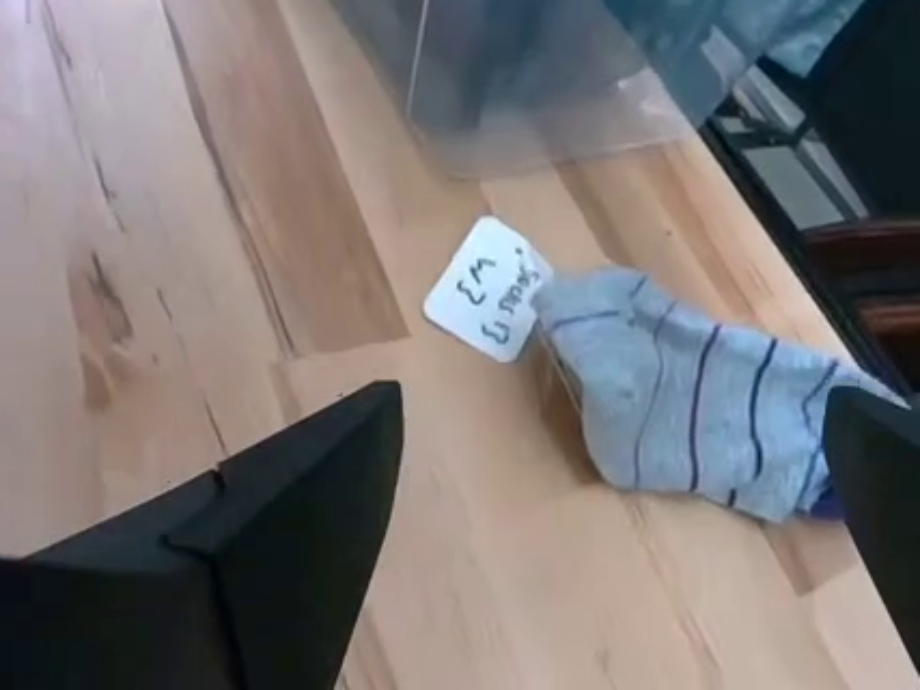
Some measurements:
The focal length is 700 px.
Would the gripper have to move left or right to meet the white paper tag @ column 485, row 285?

left

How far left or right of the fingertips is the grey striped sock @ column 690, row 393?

right: 3.8 cm

